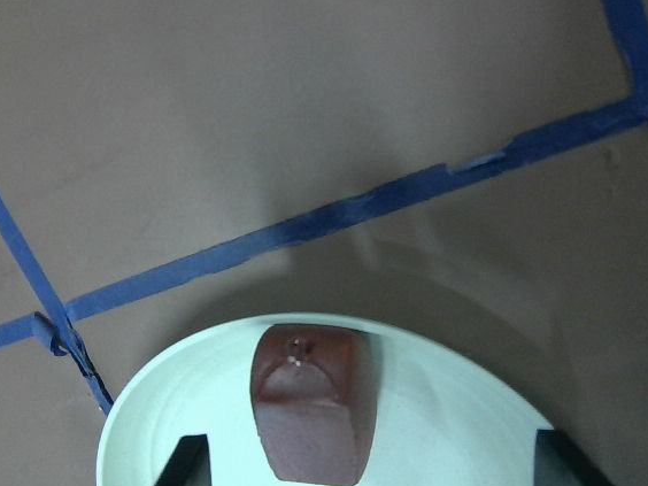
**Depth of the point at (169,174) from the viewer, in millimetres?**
201

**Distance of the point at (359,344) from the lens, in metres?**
0.175

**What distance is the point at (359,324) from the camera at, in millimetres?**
177

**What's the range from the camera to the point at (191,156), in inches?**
7.7

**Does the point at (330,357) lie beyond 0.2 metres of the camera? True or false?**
false

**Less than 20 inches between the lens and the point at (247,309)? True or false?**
true

